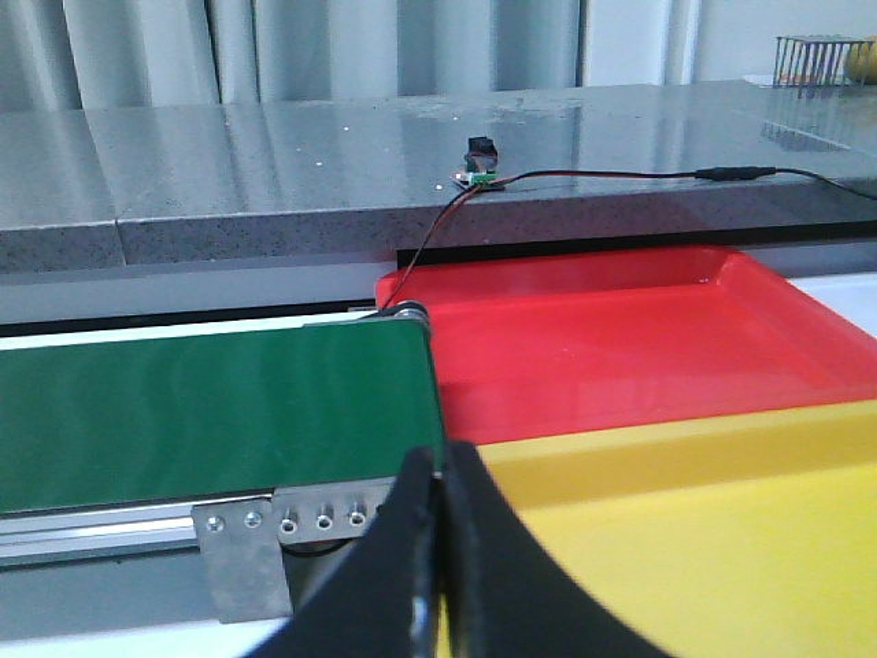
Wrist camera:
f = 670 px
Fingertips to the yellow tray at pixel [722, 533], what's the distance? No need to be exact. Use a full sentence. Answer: The separation between the fingertips and the yellow tray at pixel [722, 533] measures 282 millimeters.
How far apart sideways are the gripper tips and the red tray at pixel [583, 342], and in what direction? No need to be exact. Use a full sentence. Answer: Laterally, the red tray at pixel [583, 342] lies away from the gripper tips by 111 millimeters right.
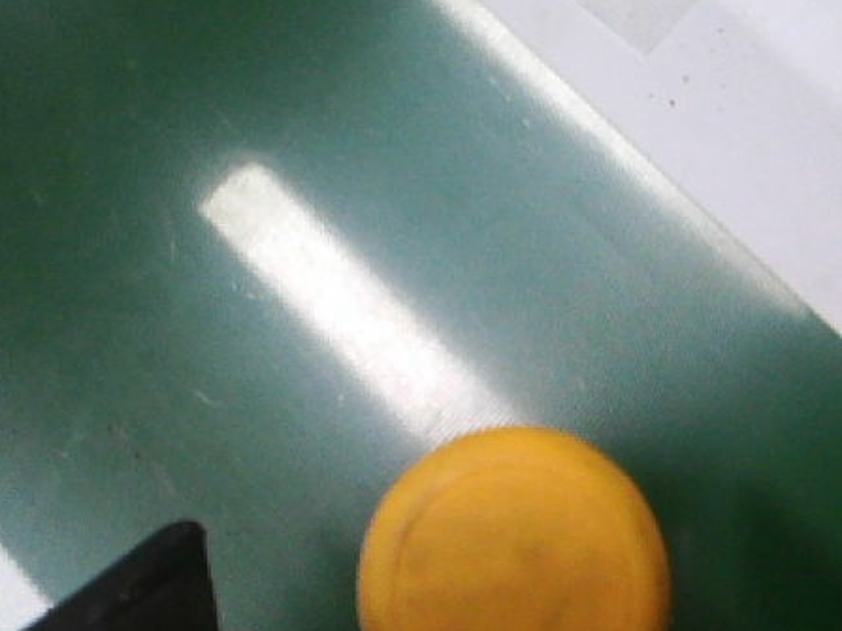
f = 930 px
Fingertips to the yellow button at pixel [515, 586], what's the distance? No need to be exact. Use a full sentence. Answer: The separation between the fingertips and the yellow button at pixel [515, 586] measures 9 millimeters.
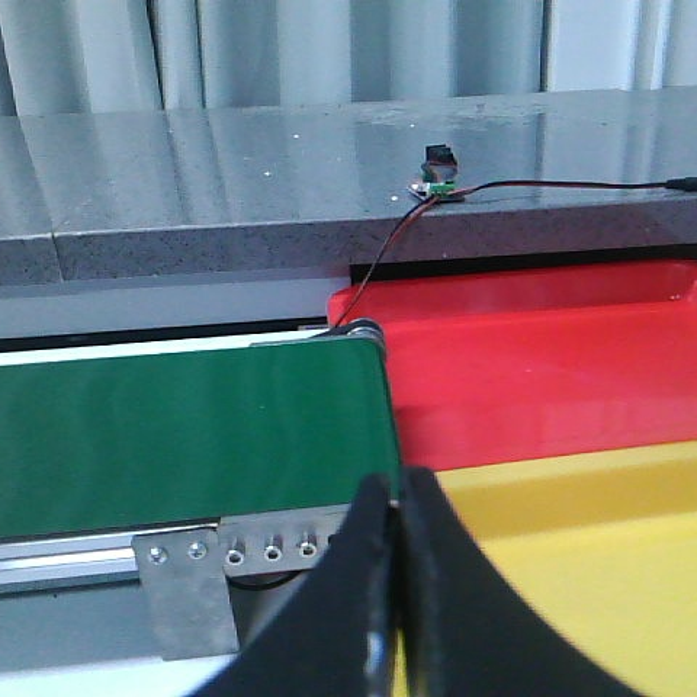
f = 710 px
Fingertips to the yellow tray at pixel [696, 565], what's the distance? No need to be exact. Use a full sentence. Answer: The separation between the fingertips and the yellow tray at pixel [696, 565] measures 282 millimeters.
